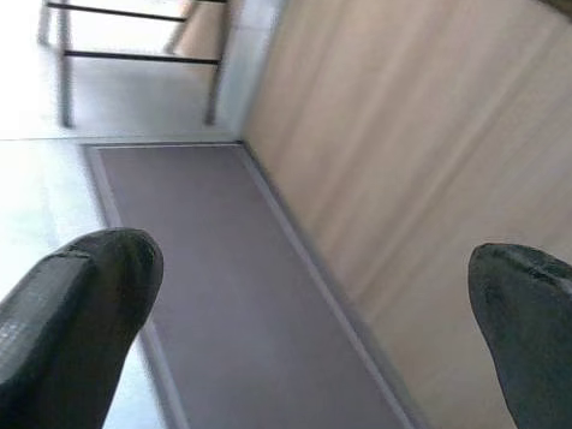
What's the camera's distance to the point at (331, 399)?
Answer:
0.943 metres
What's the camera's distance to the point at (377, 30)?
Answer:
0.975 metres
What's the camera's distance to the point at (409, 353)?
Answer:
0.995 metres
What's the camera's distance to the point at (39, 311)?
Answer:
0.064 metres
What's the camera's distance to the point at (564, 125)?
Answer:
0.676 metres
